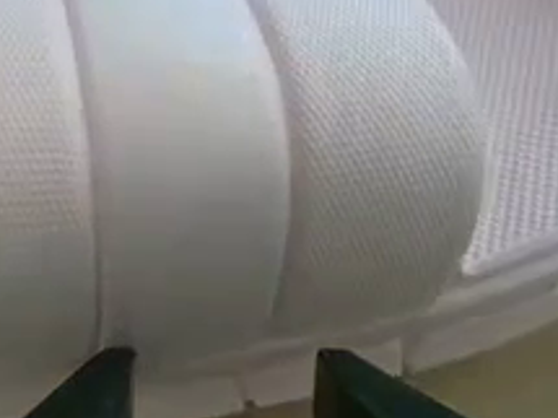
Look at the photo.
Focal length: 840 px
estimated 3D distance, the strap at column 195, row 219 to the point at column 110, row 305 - 1.8 cm
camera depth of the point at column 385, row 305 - 14.5 cm
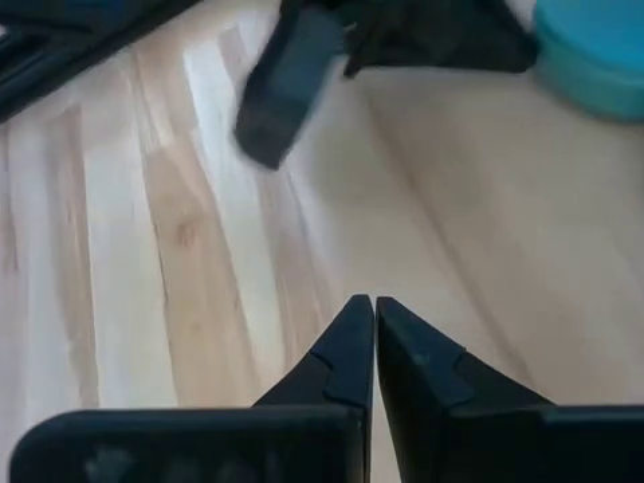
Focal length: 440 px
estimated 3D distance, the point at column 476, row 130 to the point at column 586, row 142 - 4.8 cm
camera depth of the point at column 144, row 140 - 29.3 cm
